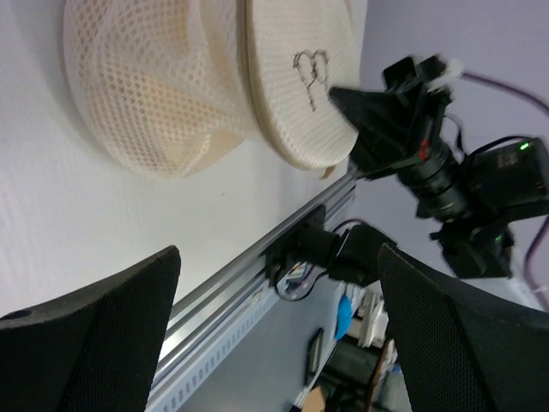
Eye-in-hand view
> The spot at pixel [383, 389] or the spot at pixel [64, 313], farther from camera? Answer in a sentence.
Of the spot at pixel [383, 389] and the spot at pixel [64, 313], the one sitting further away is the spot at pixel [383, 389].
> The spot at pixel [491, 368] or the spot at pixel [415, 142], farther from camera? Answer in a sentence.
Of the spot at pixel [491, 368] and the spot at pixel [415, 142], the one sitting further away is the spot at pixel [415, 142].
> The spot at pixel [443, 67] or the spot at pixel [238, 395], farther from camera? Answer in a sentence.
Of the spot at pixel [443, 67] and the spot at pixel [238, 395], the one sitting further away is the spot at pixel [238, 395].
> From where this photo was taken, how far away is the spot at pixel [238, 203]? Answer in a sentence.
The camera is separated from the spot at pixel [238, 203] by 40 centimetres.
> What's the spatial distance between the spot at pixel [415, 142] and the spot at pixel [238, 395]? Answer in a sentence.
A straight line from the spot at pixel [415, 142] to the spot at pixel [238, 395] would be 46 centimetres long.
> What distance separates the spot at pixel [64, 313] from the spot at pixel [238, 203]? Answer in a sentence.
The distance of the spot at pixel [64, 313] from the spot at pixel [238, 203] is about 32 centimetres.
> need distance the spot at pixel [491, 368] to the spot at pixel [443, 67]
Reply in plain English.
Straight-line distance, the spot at pixel [491, 368] to the spot at pixel [443, 67]: 36 centimetres.
